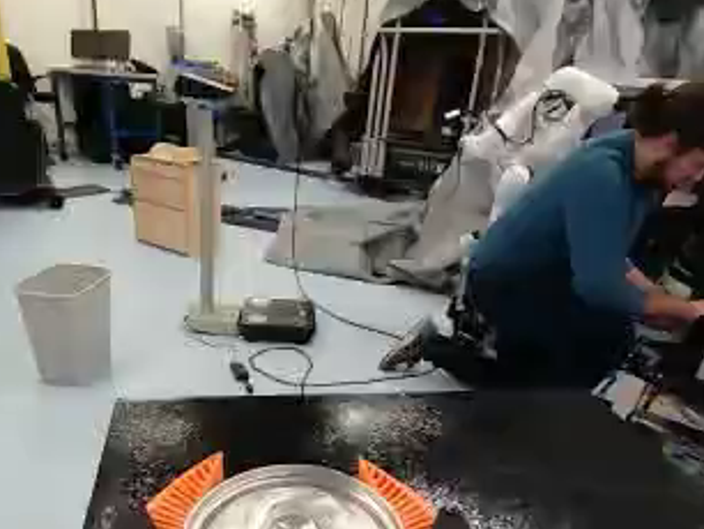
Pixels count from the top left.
Pixel (649,70) — depth?
(A) 0.87m
(B) 3.88m
(C) 1.84m
B

What's the camera-distance offset of pixel (217,410) beyond pixel (127,463)?
(A) 0.04m
(B) 0.08m
B

If I'm looking through this camera, how far away is pixel (217,279)?
(A) 3.20m
(B) 5.92m
A

is the camera less than 7m away from pixel (3,86)
(A) Yes
(B) No
A

What depth does the camera see pixel (406,70) at?
(A) 5.40m
(B) 9.31m
(C) 3.13m
(D) 1.82m
A

How far apart, point to point, are pixel (217,279) and pixel (3,86)?
(A) 4.43m
(B) 2.28m
B

